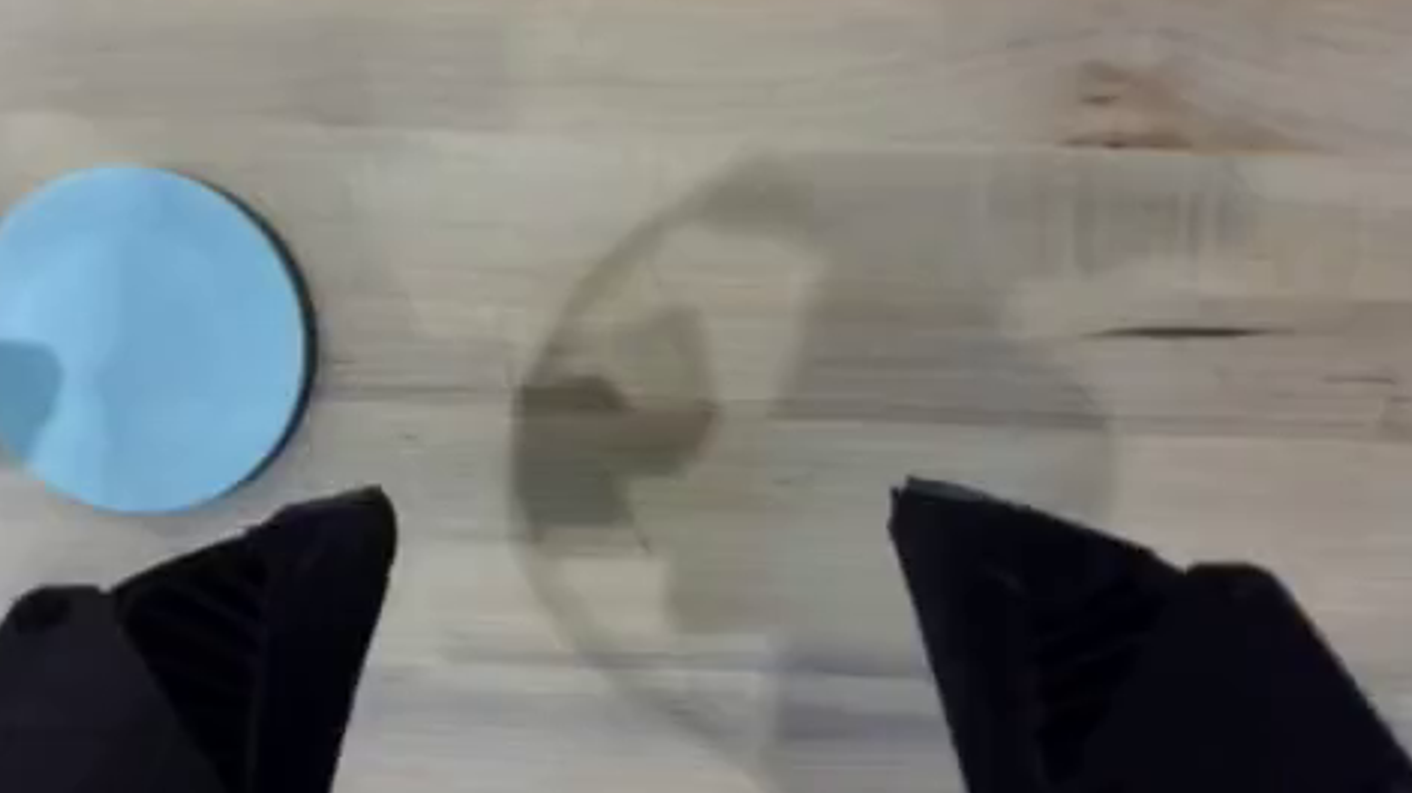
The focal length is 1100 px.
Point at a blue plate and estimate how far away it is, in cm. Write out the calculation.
Pixel: (136, 298)
Opposite edges: (138, 169), (138, 512)
Span in pixels = 512 - 169 = 343 px
Actual span: about 11.4 cm
Distance = focal length * actual span / span in pixels = 1100 * 11.4 / 343 = 36.6 cm
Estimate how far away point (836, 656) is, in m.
0.378
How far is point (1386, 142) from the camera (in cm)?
34.8
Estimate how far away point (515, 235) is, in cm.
36.3
